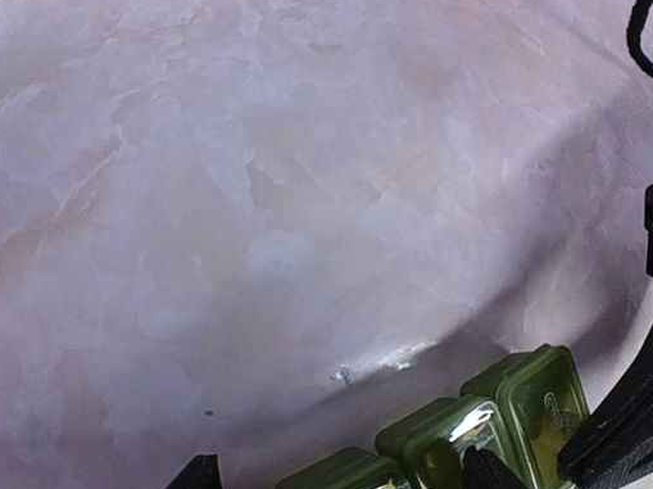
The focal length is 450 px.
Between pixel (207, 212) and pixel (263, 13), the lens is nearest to pixel (207, 212).
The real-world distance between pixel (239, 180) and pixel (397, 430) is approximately 7.8 cm.
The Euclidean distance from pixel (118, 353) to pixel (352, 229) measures 7.2 cm.
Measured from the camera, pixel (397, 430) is 10.4 cm away.
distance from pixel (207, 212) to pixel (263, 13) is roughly 7.5 cm
